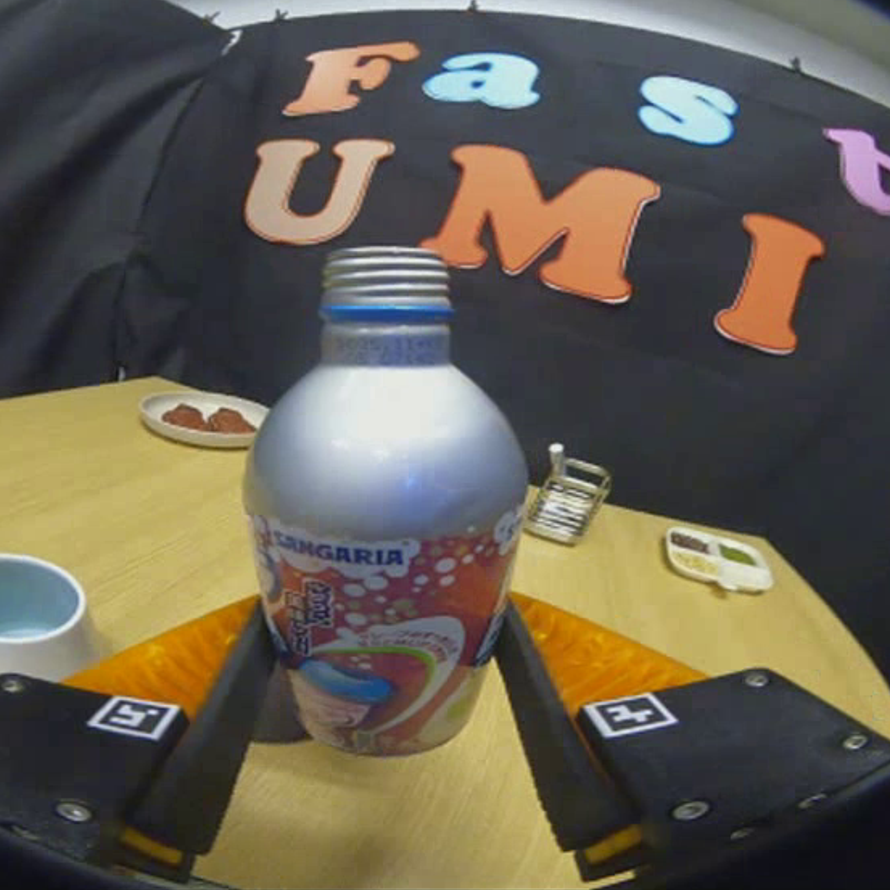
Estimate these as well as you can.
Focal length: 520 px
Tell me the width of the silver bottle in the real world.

6.3 cm

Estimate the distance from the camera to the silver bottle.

10.1 cm

